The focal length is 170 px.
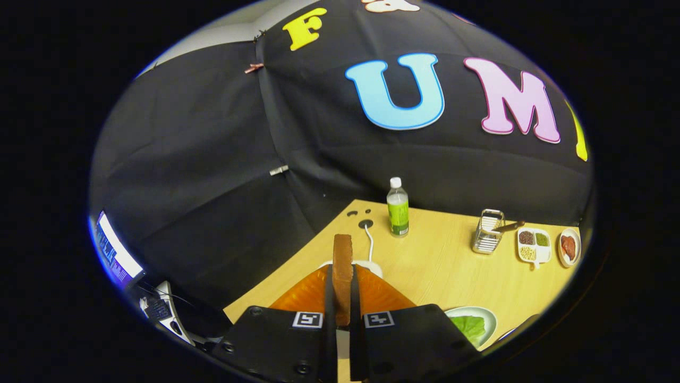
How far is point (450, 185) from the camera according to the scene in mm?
521

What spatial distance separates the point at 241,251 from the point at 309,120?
2.525ft

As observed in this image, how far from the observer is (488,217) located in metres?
0.393

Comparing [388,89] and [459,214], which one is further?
[459,214]

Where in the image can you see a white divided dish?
(534,244)

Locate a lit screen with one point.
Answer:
[114,252]

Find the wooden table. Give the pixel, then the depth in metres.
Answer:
[441, 260], 0.382 metres

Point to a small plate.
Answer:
(569, 247)

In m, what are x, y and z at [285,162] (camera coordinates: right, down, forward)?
(-0.315, -0.216, 0.861)

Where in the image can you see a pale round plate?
(487, 314)

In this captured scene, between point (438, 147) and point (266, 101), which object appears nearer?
point (438, 147)

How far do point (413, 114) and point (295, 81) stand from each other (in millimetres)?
543

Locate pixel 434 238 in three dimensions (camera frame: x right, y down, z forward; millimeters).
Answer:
(270, 138, 462)

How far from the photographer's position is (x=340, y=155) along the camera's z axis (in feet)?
2.362

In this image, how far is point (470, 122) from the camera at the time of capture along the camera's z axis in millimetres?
360

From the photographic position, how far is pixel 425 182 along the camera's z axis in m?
0.574

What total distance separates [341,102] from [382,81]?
0.604 feet

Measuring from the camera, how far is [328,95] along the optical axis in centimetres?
56.5

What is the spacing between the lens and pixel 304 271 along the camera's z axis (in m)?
0.465

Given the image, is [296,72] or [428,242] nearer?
[428,242]

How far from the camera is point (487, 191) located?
1.440 ft

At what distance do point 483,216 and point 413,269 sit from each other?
0.977 feet

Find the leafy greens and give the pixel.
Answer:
(470, 325)
